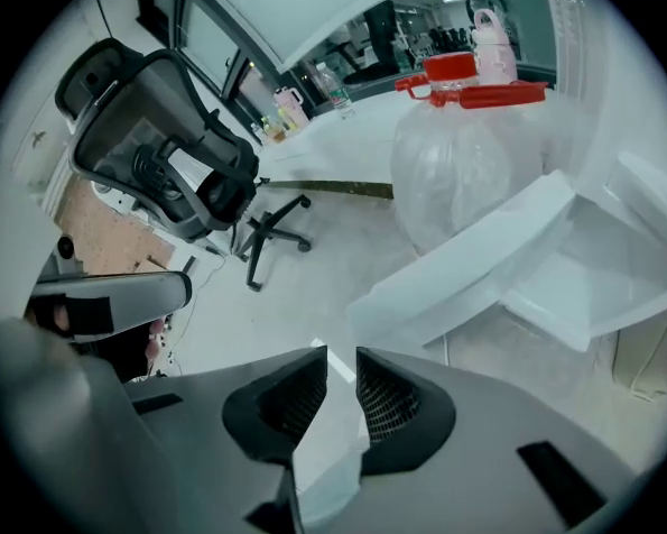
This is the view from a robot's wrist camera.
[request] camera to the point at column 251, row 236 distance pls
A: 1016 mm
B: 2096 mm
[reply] A
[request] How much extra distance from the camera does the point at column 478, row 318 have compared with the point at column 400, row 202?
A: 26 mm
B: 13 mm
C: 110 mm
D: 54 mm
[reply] C
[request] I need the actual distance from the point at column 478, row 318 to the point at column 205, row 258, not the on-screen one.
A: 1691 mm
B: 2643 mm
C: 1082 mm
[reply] B
